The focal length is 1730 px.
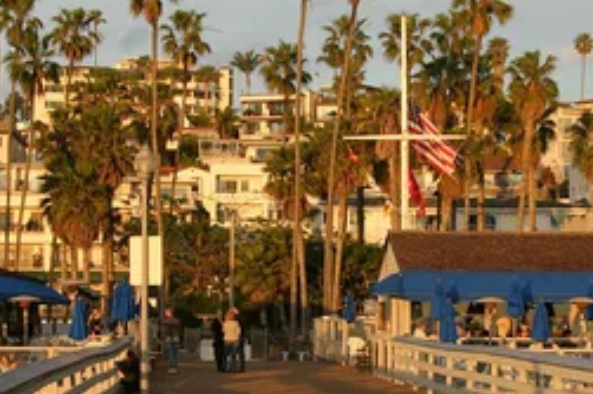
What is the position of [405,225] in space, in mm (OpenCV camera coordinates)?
(3173, 827, 50389)

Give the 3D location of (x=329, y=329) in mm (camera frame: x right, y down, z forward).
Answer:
(1145, 4587, 59773)

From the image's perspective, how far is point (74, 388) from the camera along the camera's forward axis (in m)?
20.4

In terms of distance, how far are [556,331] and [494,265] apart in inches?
117

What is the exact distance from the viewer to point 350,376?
42513 millimetres

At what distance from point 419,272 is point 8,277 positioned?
11600 mm

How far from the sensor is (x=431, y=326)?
4565 centimetres

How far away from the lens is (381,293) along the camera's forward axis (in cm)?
4740

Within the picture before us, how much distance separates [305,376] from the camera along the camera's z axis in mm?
42556

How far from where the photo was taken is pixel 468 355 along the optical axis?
26367mm

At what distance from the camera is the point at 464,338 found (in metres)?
42.4

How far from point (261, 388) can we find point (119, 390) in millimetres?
4077

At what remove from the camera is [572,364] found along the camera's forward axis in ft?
60.1

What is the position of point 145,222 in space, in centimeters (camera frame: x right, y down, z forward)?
(-284, 49, 3269)

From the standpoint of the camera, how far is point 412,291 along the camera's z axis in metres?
42.7
